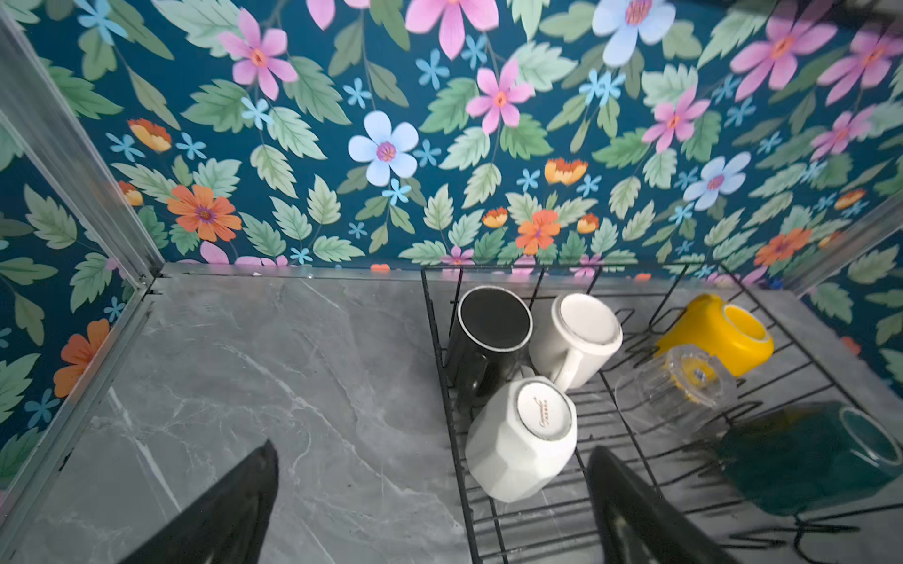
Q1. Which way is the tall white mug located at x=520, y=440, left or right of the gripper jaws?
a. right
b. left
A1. a

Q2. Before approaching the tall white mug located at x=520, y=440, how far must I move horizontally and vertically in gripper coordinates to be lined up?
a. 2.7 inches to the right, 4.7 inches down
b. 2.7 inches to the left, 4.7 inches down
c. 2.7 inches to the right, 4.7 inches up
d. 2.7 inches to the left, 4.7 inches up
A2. a

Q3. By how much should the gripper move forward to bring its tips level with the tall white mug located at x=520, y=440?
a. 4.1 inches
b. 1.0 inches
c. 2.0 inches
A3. a

